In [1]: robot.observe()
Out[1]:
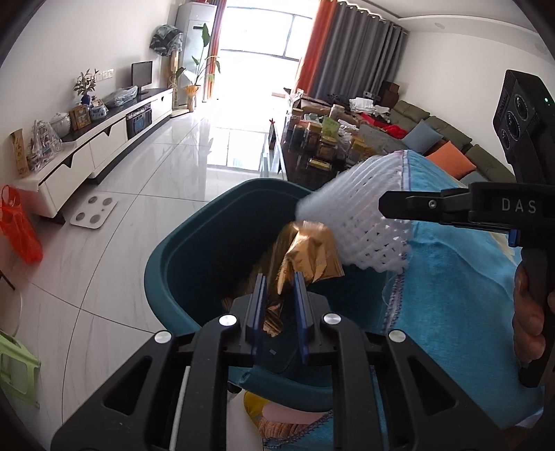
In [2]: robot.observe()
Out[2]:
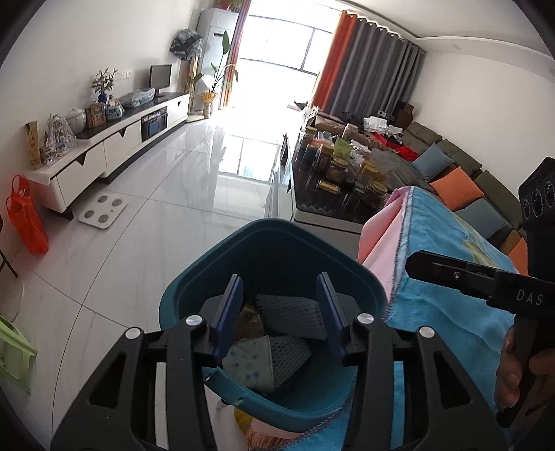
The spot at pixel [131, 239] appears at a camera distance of 0.92 m.
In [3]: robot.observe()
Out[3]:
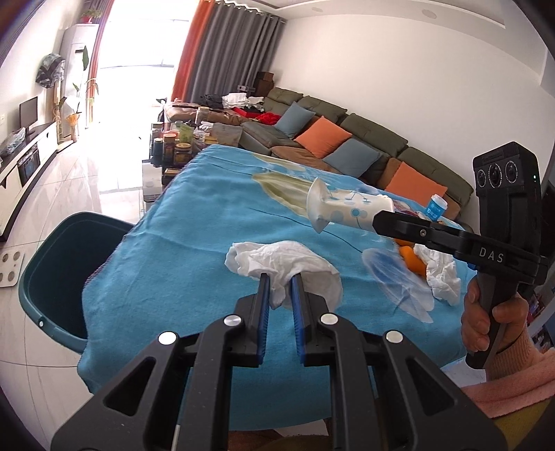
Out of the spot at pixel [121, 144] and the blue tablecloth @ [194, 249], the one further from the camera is the spot at pixel [121, 144].
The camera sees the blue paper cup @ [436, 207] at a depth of 0.50 m.
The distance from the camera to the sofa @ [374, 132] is 1.73 m.
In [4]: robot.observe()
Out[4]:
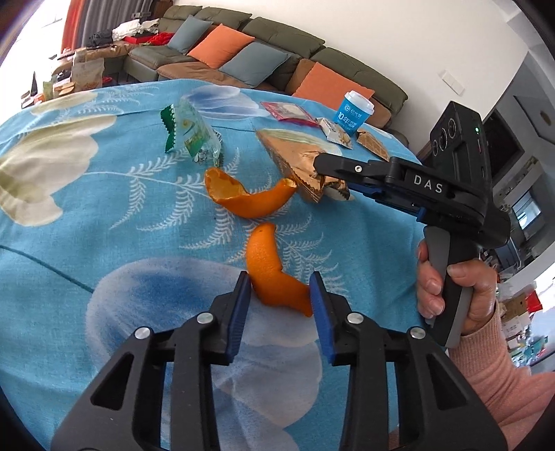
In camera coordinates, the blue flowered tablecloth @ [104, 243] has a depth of 0.10 m.
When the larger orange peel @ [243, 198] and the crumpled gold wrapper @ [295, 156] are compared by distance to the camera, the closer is the larger orange peel.
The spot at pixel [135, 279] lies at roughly 0.10 m from the camera.
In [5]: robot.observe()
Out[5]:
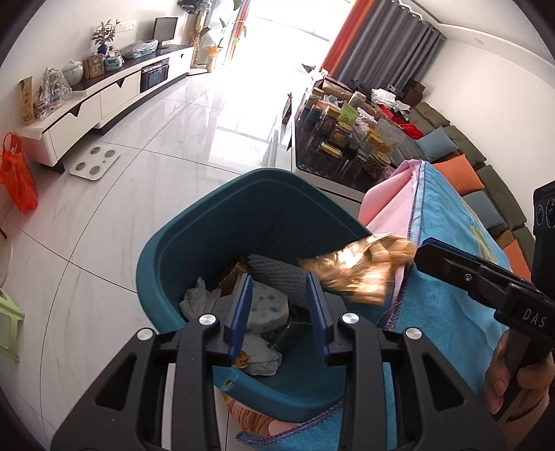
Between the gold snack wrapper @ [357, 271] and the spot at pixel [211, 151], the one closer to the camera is the gold snack wrapper @ [357, 271].
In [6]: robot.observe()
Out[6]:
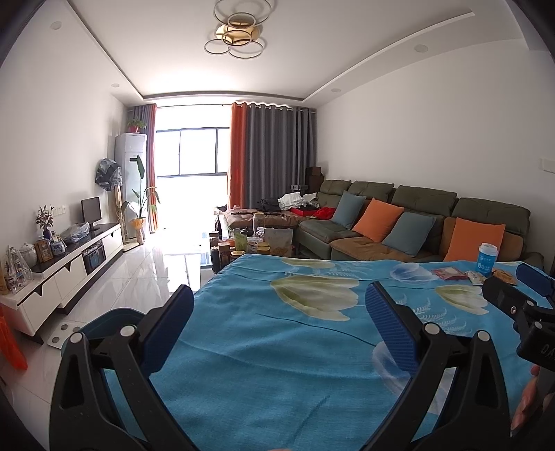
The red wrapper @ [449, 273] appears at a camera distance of 0.37 m.
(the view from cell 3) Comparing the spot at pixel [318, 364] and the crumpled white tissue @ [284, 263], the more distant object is the crumpled white tissue @ [284, 263].
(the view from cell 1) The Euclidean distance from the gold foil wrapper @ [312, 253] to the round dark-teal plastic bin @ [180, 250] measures 0.10 m.
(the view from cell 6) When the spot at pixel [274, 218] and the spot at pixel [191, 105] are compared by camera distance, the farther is the spot at pixel [191, 105].
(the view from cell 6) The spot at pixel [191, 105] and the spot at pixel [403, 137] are 3.52 m apart.
